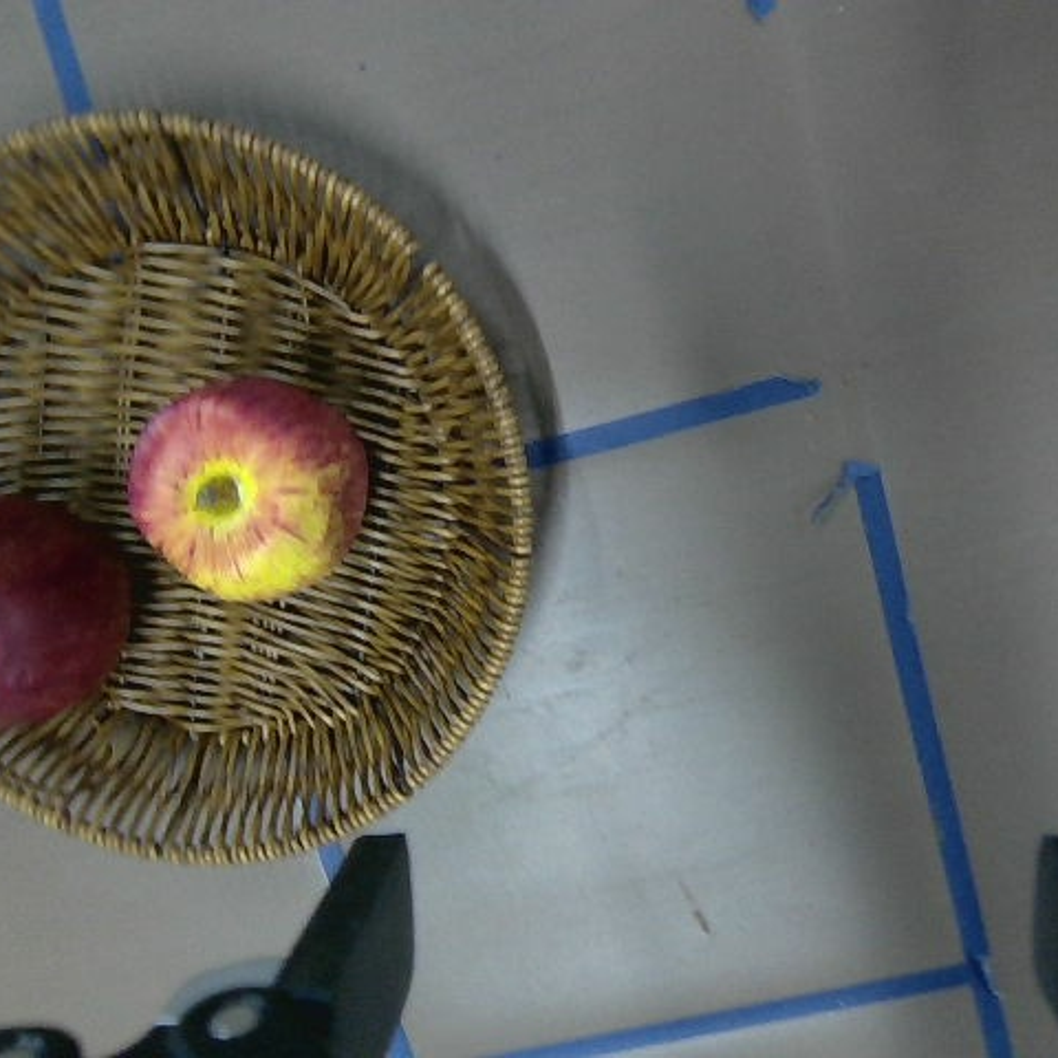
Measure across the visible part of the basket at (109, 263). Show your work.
True size ≈ 24.9 cm
Edges: (219, 124), (219, 862)
Apparent size = 862 - 124 = 738 px
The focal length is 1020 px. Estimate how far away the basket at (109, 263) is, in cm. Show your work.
Depth = focal length · true size / apparent size = 1020 · 24.9 / 738 = 34.4 cm
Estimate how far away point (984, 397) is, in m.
0.35
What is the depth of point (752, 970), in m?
0.40
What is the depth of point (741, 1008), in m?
0.40
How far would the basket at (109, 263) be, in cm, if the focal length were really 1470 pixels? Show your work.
Depth = focal length · true size / apparent size = 1470 · 24.9 / 738 = 49.6 cm
